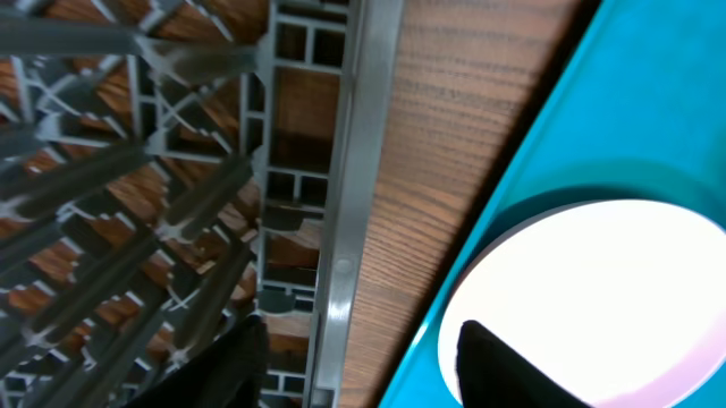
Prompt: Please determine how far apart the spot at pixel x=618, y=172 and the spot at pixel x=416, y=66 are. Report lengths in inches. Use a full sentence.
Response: Measured in 3D, the distance from the spot at pixel x=618, y=172 to the spot at pixel x=416, y=66 is 5.2 inches.

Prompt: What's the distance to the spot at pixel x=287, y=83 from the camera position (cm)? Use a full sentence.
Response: The spot at pixel x=287, y=83 is at a depth of 19.0 centimetres.

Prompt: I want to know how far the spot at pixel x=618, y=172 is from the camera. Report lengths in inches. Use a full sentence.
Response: The spot at pixel x=618, y=172 is at a depth of 8.2 inches.

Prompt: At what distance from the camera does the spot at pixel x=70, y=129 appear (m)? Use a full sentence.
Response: From where the picture was taken, the spot at pixel x=70, y=129 is about 0.186 metres away.

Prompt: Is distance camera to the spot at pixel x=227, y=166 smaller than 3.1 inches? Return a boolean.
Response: False

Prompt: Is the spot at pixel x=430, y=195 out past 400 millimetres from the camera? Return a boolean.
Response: False

